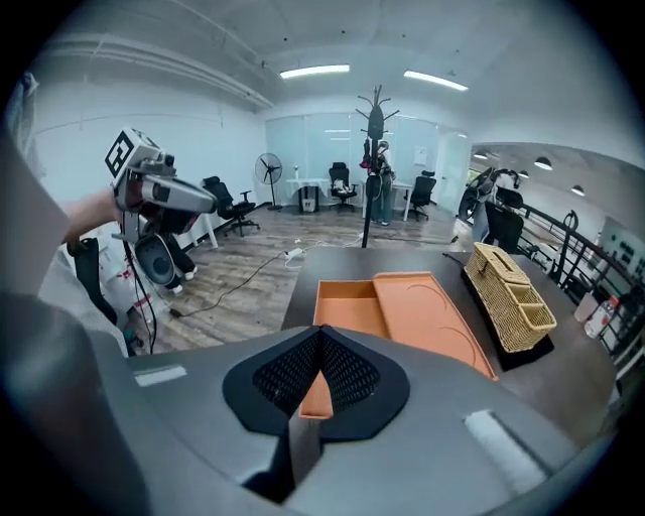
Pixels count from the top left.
I need to know which of pixel (292, 256) and pixel (408, 188) is farther from the camera.
pixel (408, 188)
Is the distance from the camera to pixel (360, 293) smaller than the distance from the camera to pixel (406, 132)? Write 1 for yes and 0 for no.
1
Give me the range from the camera to pixel (213, 242). Give it in m. Roughly is fine.
2.0
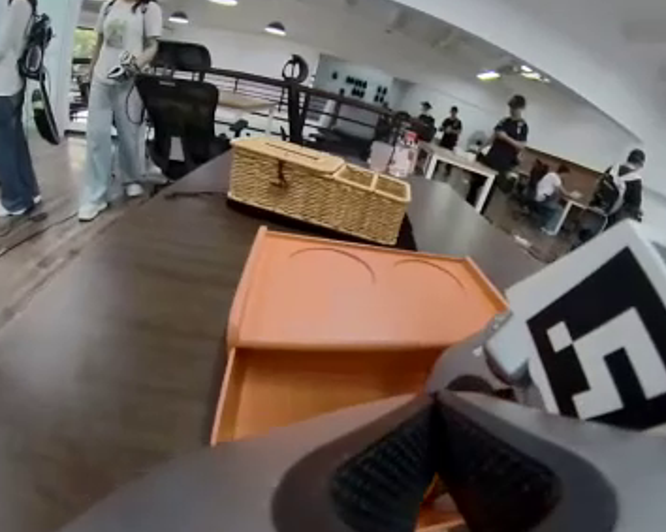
I need to know which of pixel (277, 262) and pixel (559, 237) is farther from the camera.
pixel (559, 237)
Is the distance from the camera to pixel (309, 160) smaller than the distance from the camera to pixel (508, 4)? Write 1 for yes and 0 for no.
1
Give me the range from the camera to pixel (518, 44). Give it in m. Roughly is fine.
2.0
